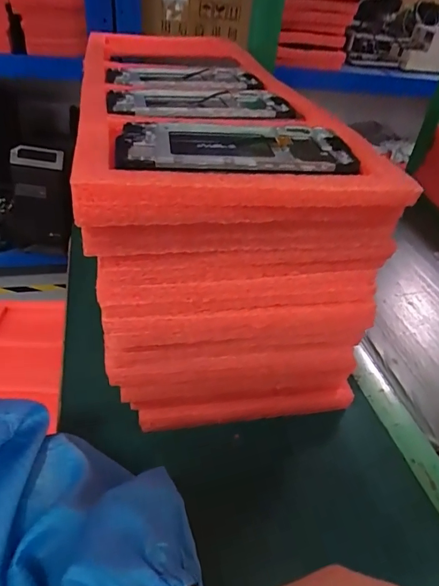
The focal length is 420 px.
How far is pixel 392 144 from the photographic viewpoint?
187.9cm

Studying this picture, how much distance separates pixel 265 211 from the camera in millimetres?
253

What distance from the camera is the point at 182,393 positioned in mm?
362

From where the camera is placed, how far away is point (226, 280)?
0.951 feet

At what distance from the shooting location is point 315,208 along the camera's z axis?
253 millimetres

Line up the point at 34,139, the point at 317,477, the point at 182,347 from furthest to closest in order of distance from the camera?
the point at 34,139, the point at 317,477, the point at 182,347

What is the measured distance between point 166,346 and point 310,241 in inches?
5.09

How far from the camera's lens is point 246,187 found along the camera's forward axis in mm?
238

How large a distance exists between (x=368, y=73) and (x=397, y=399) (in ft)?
4.784

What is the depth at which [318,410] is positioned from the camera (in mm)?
417

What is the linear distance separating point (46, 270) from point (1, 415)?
155.4 centimetres

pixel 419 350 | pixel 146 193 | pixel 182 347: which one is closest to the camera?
pixel 146 193

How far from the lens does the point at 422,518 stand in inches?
14.29

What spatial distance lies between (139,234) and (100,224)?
0.023 m

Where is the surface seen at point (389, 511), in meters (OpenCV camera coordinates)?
(0.149, 0.191, 0.368)

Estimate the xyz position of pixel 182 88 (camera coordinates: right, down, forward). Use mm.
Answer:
(-36, -203, 418)

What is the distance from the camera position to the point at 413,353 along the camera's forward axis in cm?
51.7

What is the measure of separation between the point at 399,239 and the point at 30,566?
707 mm

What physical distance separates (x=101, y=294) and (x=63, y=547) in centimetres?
14.8

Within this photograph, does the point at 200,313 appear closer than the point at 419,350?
Yes

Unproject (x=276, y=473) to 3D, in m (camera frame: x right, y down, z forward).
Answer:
(0.051, 0.160, 0.374)

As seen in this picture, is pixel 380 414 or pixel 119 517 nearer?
pixel 119 517

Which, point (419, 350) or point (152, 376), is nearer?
point (152, 376)
